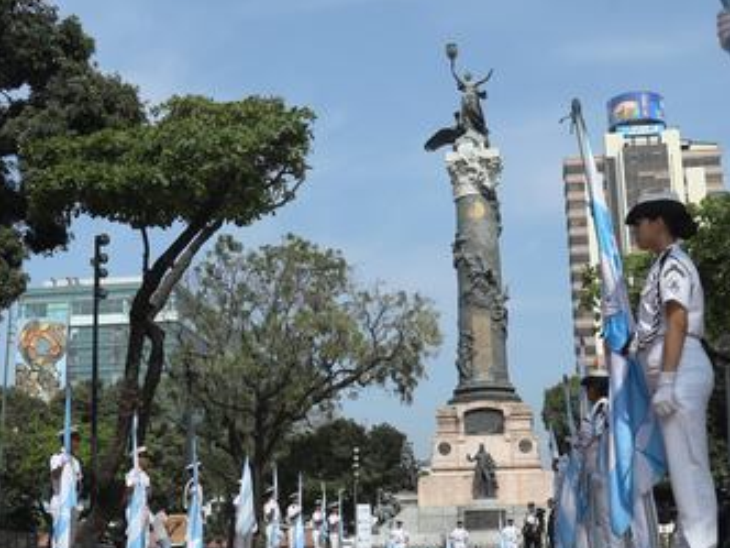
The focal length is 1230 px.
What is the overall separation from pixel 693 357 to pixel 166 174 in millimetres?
16998

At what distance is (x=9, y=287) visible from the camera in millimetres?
22749

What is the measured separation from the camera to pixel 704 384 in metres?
6.70

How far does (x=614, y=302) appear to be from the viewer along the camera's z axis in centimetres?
890

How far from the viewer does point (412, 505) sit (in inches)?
1823

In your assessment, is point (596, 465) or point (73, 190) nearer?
point (596, 465)

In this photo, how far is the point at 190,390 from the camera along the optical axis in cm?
3446

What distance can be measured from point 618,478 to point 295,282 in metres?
26.6

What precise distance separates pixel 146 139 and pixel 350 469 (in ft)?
142

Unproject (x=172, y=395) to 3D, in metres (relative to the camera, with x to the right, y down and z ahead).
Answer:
(-6.21, 3.87, 39.60)

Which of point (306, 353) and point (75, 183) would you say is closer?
point (75, 183)

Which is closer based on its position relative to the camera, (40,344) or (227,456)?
(227,456)

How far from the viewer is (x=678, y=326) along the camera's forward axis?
646 centimetres

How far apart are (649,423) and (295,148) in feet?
55.7

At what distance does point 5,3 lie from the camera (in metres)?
23.3

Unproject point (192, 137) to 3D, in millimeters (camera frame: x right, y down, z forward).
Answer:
(-3249, -2560, 22826)

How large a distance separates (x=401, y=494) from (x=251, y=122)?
42.3 m

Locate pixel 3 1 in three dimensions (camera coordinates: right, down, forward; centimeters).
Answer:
(-707, -532, 2331)

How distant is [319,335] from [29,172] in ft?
42.7

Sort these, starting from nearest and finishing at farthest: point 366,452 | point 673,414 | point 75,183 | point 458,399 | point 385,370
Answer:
point 673,414, point 75,183, point 385,370, point 458,399, point 366,452

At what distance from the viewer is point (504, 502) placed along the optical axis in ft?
133

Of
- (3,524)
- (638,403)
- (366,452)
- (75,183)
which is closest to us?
(638,403)

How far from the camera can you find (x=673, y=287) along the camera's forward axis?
6.58 metres
